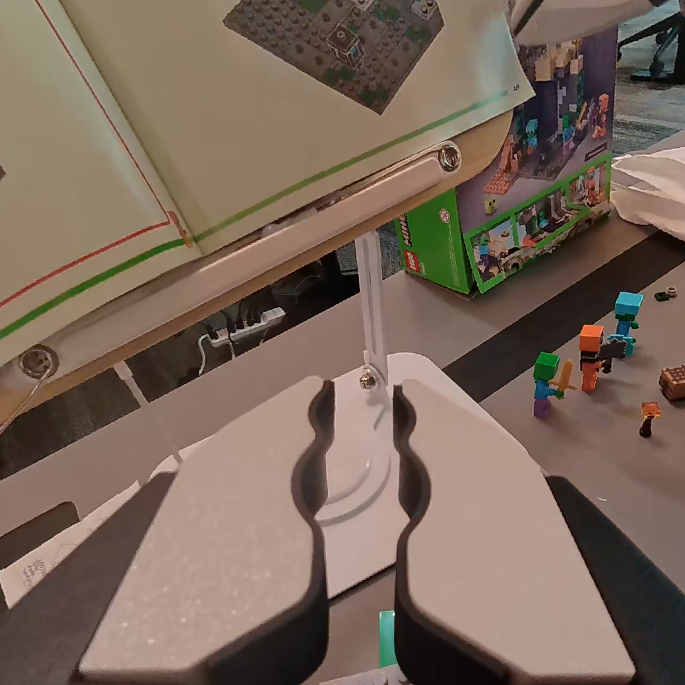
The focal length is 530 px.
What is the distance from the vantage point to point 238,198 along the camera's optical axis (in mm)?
221

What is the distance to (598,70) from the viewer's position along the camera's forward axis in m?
0.47

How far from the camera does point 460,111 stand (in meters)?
0.27

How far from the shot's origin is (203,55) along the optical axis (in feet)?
0.71

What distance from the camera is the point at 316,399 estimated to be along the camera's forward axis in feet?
0.38

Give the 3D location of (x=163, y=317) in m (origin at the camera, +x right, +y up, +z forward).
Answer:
(-0.066, 0.006, 0.208)

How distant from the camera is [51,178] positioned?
0.18m

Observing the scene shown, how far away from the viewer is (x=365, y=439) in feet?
1.15

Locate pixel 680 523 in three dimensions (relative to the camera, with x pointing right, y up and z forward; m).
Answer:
(0.179, -0.097, 0.258)

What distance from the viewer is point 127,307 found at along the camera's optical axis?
20.1 cm

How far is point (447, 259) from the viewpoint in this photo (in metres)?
0.47
